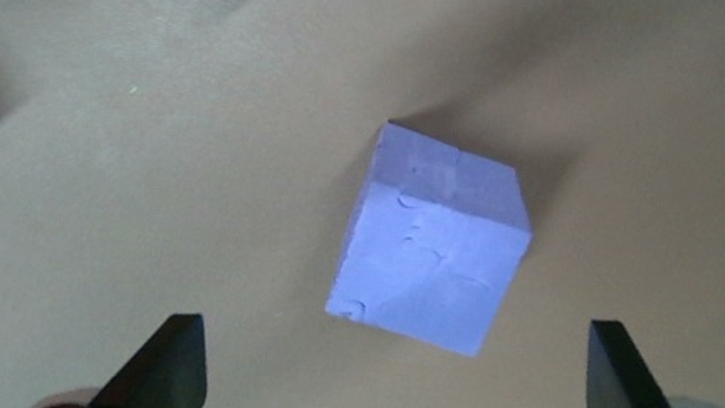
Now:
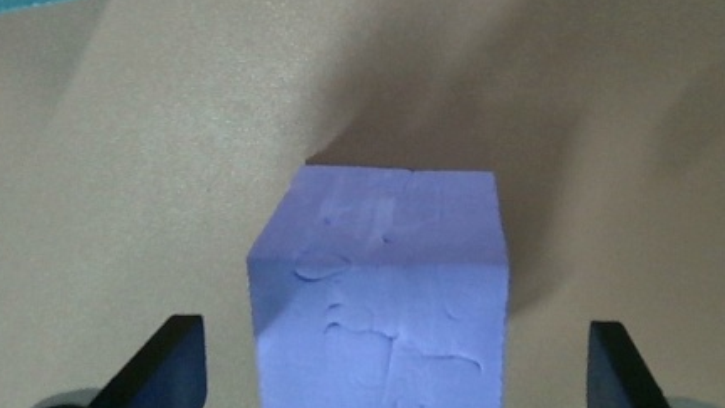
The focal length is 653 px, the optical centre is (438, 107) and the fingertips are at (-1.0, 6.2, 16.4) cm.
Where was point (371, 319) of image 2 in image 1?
[434, 242]
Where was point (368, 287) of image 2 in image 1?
[440, 222]
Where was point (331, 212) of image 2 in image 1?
[416, 164]
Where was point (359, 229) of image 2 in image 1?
[437, 182]
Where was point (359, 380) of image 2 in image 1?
[410, 278]
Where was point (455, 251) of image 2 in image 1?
[499, 215]
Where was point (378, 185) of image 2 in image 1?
[440, 154]
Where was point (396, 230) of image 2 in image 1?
[460, 191]
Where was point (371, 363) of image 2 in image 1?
[422, 269]
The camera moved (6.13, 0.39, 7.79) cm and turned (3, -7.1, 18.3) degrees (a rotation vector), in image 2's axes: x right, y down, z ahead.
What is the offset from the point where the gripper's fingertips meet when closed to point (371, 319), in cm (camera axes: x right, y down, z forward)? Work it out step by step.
Same point in image 1: (434, 242)
Lens distortion: small
Without the rotation = (434, 242) rotated by (-3, 7.1, -18.3) degrees = (564, 261)
Disparity in x = 564 − 371 = 193 px
Pixels from centre = 564 − 438 = 126 px
Depth = (focal length × move right − pixels from centre × move ahead) ÷ disparity = (653 × 6.13 − 126 × 7.79) ÷ 193 = (4002.89 − 981.54) ÷ 193 = 3021.35 ÷ 193 = 15.7 cm
Right of the camera = (x − centre x) × depth ÷ focal length = (371 − 438) × 15.7 ÷ 653 = -1.6 cm
Down from the camera = (y − centre y) × depth ÷ focal length = (319 − 107) × 15.7 ÷ 653 = 5.1 cm
From the fingertips = (right, down, depth) − fingertips = (-1.6, 5.1, 15.7) − (-1.0, 6.2, 16.4) = (-0.6, -1.1, -0.7) cm
Between the fingers? maybe
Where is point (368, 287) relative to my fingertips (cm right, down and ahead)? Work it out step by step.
Same point in image 1: (440, 222)
Lens distortion: small
Without the rotation = (440, 222) rotated by (-3, 7.1, -18.3) degrees = (563, 239)
Disparity in x = 563 − 368 = 195 px
Pixels from centre = 563 − 438 = 125 px
Depth = (focal length × move right − pixels from centre × move ahead) ÷ disparity = (653 × 6.13 − 125 × 7.79) ÷ 195 = (4002.89 − 973.75) ÷ 195 = 3029.14 ÷ 195 = 15.5 cm
Right of the camera = (x − centre x) × depth ÷ focal length = (368 − 438) × 15.5 ÷ 653 = -1.7 cm
Down from the camera = (y − centre y) × depth ÷ focal length = (287 − 107) × 15.5 ÷ 653 = 4.3 cm
From the fingertips = (right, down, depth) − fingertips = (-1.7, 4.3, 15.5) − (-1.0, 6.2, 16.4) = (-0.7, -1.9, -0.9) cm
Between the fingers? no
